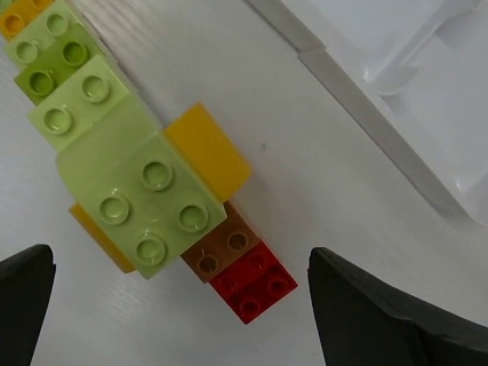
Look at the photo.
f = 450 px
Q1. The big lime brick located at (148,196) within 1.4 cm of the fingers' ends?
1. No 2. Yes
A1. 1.

